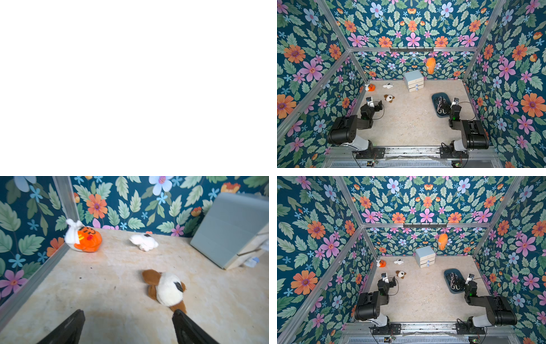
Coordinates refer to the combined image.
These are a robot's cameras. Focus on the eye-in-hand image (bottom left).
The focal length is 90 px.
What's the end-to-end length of the white plush seen at <143, 241>? 0.074 m
Which one is deeper in the image, the brown-and-white plush dog seen at <167, 289> or the white plush seen at <143, 241>? the white plush
Can you estimate how wide the white plush seen at <143, 241> actually is? 0.052 m
